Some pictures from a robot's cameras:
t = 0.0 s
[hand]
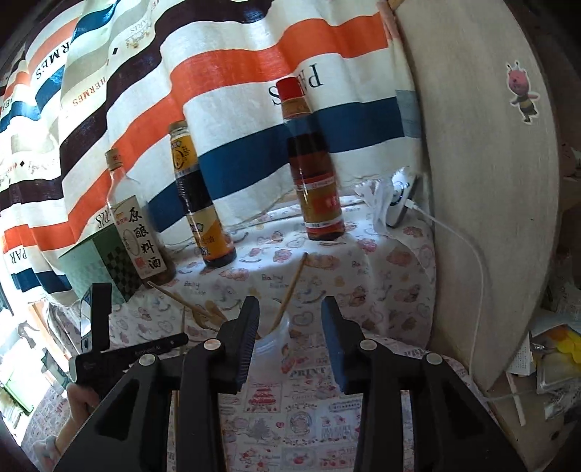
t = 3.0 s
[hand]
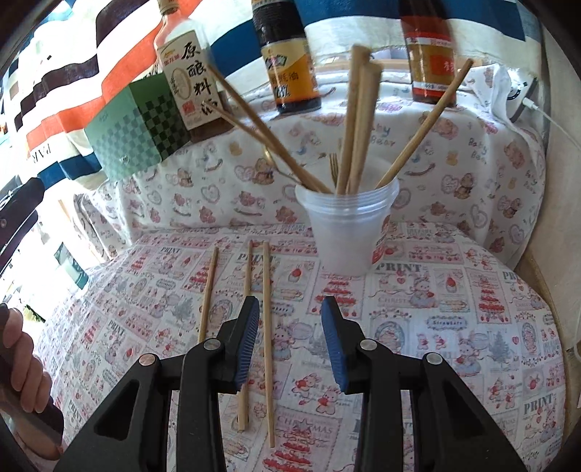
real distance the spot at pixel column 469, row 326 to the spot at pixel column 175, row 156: 41.9 centimeters
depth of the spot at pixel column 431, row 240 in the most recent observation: 24.1 centimeters
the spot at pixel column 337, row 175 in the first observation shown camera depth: 30.6 centimeters
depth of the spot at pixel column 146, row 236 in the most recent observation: 41.7 centimeters
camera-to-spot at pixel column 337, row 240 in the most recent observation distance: 20.1 centimeters
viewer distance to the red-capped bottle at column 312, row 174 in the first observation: 30.7 centimeters
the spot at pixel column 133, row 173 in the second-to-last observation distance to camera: 31.5 centimeters
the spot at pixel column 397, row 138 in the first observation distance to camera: 28.5 centimeters
